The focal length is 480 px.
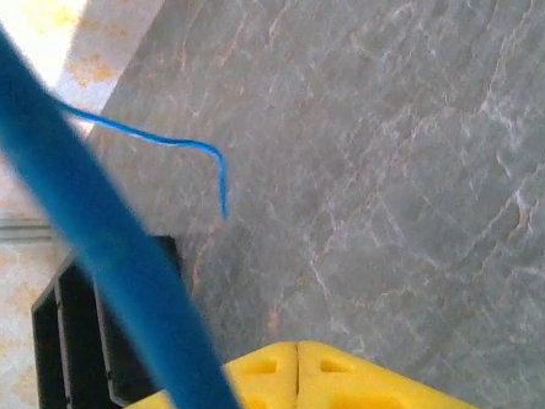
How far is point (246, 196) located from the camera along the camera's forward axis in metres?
0.369

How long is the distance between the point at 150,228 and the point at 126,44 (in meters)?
0.211

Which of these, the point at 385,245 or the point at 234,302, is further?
the point at 234,302

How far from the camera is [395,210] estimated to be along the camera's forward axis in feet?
0.841

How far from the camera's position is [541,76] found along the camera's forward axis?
0.194 metres

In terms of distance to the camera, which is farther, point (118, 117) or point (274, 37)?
point (118, 117)

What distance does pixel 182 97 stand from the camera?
45.6cm

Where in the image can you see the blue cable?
(85, 212)

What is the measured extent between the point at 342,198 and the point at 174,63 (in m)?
0.267

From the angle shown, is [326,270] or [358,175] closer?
[358,175]

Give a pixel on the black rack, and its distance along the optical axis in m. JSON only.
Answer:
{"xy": [85, 360], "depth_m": 0.470}

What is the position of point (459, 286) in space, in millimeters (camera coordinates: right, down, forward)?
(89, 39, 226)

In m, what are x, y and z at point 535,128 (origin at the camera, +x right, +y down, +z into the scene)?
(0.112, -0.032, 0.197)

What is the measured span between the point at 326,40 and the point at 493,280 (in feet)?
0.576

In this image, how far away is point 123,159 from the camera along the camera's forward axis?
574 mm

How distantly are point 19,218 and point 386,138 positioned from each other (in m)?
0.784

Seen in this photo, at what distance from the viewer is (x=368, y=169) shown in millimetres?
272

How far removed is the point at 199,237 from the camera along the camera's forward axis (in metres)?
0.425

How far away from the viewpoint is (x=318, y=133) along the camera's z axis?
30.5 cm
